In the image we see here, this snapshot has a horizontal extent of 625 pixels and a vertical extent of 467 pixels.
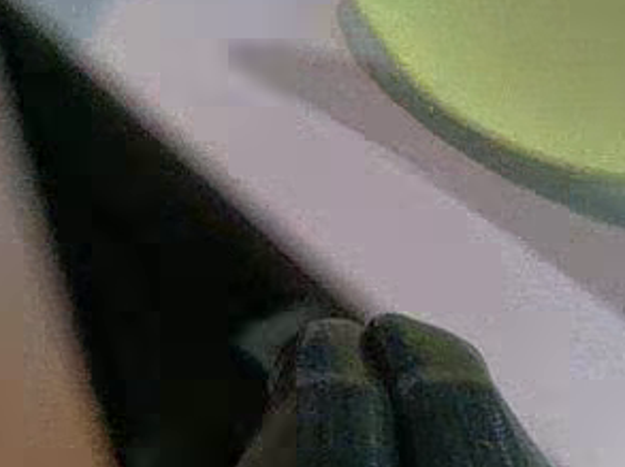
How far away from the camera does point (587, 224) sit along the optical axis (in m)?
0.20

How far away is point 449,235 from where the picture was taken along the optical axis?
204mm

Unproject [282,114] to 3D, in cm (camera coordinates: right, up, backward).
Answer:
(-0.9, 3.4, -25.4)

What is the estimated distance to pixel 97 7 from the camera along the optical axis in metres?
0.33

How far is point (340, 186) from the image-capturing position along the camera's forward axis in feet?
0.73

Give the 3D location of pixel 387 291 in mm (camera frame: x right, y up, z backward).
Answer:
(16, -13, -189)

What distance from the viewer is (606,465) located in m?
0.15

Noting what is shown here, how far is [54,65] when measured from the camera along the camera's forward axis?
318 millimetres

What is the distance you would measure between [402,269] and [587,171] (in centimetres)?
5.0

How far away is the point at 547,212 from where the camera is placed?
20.8 centimetres

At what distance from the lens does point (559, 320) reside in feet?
0.59

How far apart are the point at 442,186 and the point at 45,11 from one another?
0.19 metres

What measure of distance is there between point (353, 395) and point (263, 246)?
0.14 m

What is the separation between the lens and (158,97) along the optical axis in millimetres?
266

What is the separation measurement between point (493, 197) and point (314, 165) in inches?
1.88

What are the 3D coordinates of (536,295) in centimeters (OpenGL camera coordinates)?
(4.8, -1.3, -18.5)

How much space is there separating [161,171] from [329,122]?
2.02 inches
